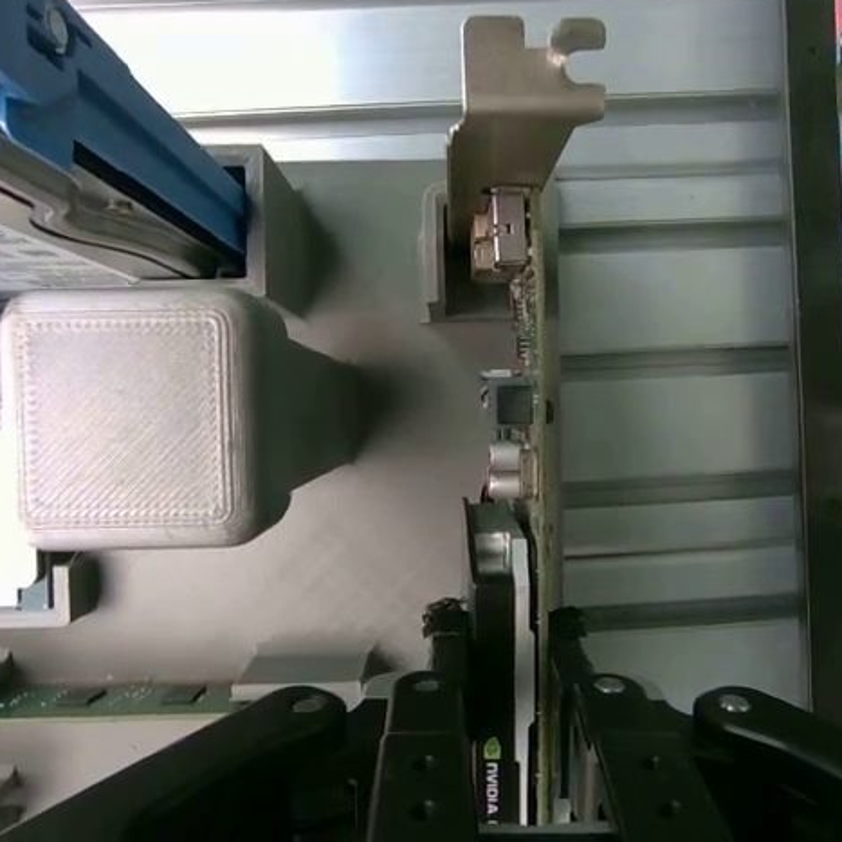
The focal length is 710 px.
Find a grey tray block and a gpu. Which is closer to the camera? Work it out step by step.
Grey tray block: pixel (125, 419), depth ≈ 7.5 cm
Gpu: pixel (532, 411), depth ≈ 14.7 cm
Compare the depths: 7.5 < 14.7
Closer to the camera: grey tray block
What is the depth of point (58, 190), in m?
0.11
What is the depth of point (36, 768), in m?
0.21
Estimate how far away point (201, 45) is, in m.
0.22
